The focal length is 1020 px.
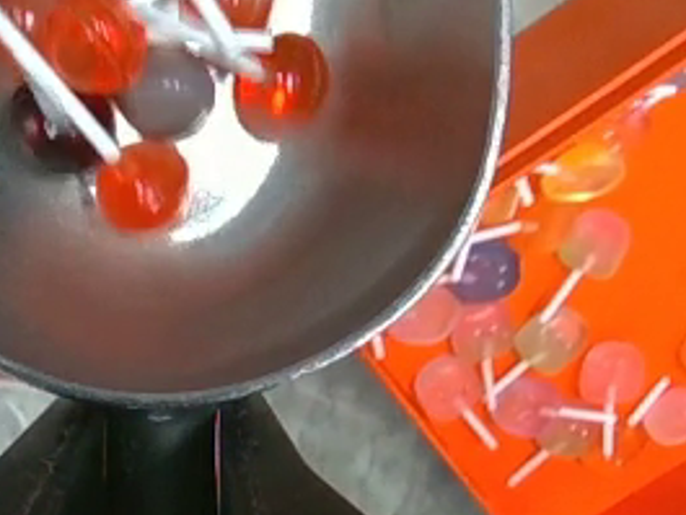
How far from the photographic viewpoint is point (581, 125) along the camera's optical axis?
0.853 feet

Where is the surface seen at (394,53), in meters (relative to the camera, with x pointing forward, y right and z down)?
(0.128, 0.006, -0.025)

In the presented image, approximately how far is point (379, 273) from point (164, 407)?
0.029 m

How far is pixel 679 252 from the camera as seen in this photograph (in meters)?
0.349

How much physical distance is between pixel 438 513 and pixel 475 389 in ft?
0.198

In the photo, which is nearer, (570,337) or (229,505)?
(229,505)

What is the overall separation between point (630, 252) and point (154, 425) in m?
0.258

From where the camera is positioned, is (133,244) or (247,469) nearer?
(247,469)

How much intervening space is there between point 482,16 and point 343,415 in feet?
0.810

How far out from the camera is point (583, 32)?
28.7cm

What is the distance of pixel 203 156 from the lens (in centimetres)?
13.1

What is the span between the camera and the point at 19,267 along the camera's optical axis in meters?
0.118

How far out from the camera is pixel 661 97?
0.317 m

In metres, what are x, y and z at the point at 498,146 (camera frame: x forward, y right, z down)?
(0.116, 0.017, -0.012)

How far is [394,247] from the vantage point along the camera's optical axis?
0.394 feet

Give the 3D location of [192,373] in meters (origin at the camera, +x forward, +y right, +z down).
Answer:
(0.112, -0.017, 0.013)

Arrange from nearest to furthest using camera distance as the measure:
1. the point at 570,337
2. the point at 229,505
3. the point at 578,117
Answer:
the point at 229,505
the point at 578,117
the point at 570,337

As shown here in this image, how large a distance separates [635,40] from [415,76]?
0.161 metres

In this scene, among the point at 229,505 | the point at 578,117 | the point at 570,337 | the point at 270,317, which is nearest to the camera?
the point at 229,505

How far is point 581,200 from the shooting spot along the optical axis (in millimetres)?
324

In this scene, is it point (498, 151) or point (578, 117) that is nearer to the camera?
point (498, 151)

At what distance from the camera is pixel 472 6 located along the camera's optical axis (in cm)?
11.9

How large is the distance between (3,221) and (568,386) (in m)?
0.273
